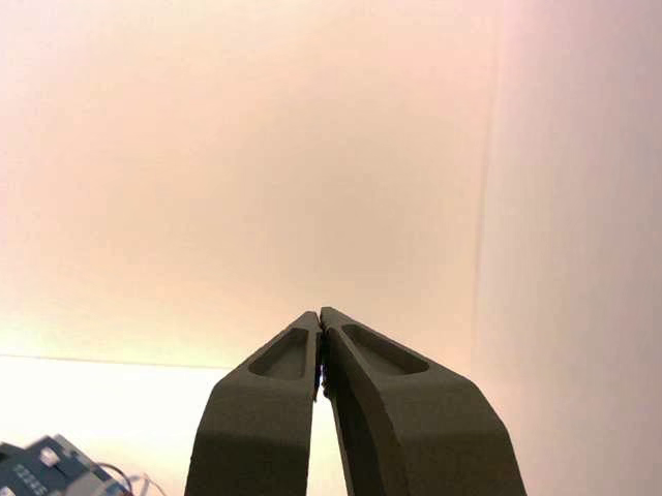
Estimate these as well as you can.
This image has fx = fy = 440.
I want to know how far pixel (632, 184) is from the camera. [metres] Looks like 0.49 m.
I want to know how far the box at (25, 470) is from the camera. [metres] Looks like 0.50 m.
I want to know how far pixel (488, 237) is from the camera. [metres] Looks like 0.73 m.
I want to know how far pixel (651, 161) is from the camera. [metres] Looks like 0.47 m.
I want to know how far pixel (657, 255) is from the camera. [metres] Looks like 0.47 m.
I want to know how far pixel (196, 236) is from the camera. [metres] Looks like 0.78 m.
